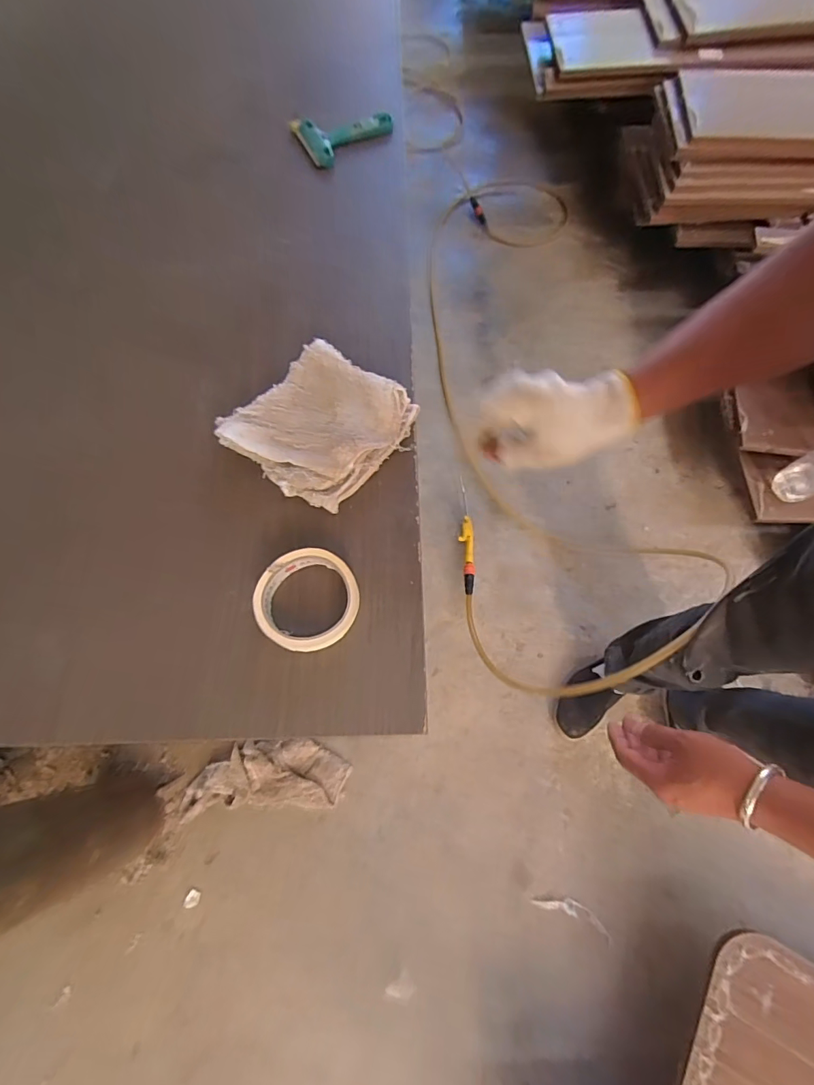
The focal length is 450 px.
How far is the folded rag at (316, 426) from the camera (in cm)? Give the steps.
Edges: (283, 495), (396, 381)
True span ≈ 17.2 cm
Span in pixels = √((396 - 283)² + (495 - 381)²) = 161 px
Distance = focal length · true span / span in pixels = 450 · 17.2 / 161 = 48.1 cm
